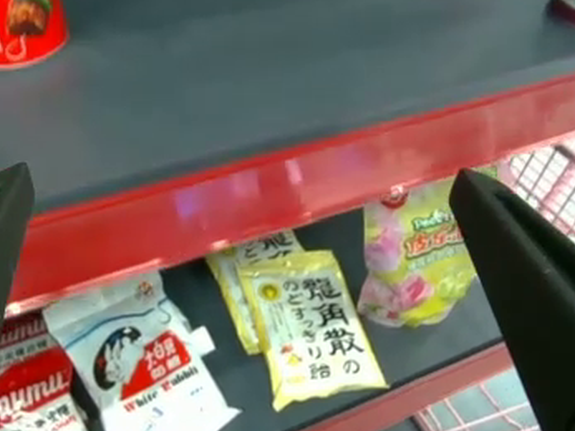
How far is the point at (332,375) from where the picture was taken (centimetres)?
62.8

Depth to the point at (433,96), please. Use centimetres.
30.9

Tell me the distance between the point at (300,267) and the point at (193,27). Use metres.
0.418

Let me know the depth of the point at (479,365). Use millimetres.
708

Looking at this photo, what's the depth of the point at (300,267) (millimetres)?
716

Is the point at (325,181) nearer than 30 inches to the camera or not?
Yes

